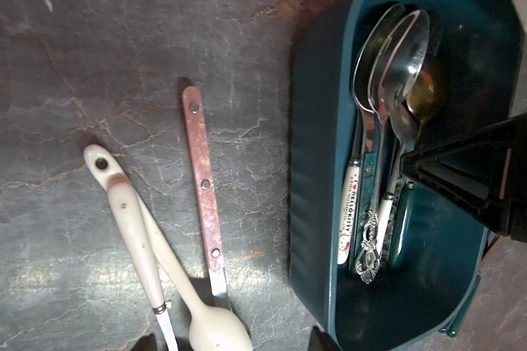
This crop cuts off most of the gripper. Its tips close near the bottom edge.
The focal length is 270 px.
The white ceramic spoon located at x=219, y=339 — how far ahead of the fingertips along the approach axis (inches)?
I'd say 2.5 in.
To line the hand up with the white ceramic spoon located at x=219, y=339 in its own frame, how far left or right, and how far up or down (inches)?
Move the gripper 0.4 in to the left and 3.2 in down.
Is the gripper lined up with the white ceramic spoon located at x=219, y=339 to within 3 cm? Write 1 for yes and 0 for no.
0
